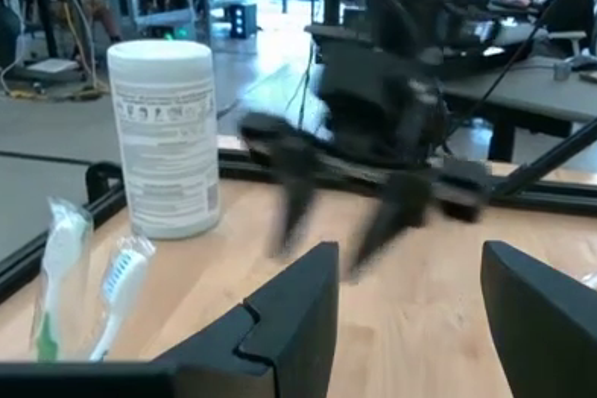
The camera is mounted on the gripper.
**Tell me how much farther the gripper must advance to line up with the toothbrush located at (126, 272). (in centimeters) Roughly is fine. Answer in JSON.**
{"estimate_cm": 11}

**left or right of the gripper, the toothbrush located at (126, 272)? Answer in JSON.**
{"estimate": "left"}

